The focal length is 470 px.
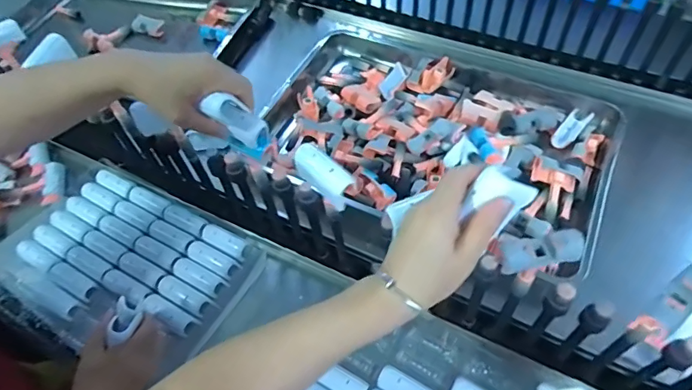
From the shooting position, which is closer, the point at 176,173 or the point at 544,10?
the point at 176,173

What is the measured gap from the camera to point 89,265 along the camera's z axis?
2.277ft

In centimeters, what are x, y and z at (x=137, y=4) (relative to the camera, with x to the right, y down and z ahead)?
(-53.7, -49.1, 121.8)

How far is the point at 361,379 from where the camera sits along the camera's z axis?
1.893ft

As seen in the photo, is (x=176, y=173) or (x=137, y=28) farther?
(x=137, y=28)

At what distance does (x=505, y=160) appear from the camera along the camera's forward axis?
78.4cm

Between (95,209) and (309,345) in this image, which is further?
(95,209)

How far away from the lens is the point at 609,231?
3.371 ft

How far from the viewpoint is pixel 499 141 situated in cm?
79.5

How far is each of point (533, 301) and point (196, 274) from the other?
1.466 ft

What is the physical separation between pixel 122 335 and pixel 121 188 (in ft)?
0.99

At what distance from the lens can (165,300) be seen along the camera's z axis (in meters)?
0.65

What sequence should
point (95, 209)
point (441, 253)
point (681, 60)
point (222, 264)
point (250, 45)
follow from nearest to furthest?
point (441, 253) → point (222, 264) → point (95, 209) → point (681, 60) → point (250, 45)

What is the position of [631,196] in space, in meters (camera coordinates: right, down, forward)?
(0.606, 0.003, 1.001)

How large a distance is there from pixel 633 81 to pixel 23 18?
4.319 ft

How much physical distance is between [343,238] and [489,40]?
0.59 metres

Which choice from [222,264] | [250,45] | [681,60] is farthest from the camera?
[250,45]

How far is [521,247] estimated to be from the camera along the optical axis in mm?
421

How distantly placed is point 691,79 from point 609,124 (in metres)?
0.18

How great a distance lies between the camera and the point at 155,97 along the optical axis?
19.57 inches

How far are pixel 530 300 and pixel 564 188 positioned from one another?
0.26 metres

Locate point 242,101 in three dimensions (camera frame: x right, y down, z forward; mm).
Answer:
(-108, -98, 495)

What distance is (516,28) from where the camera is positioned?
3.054 feet
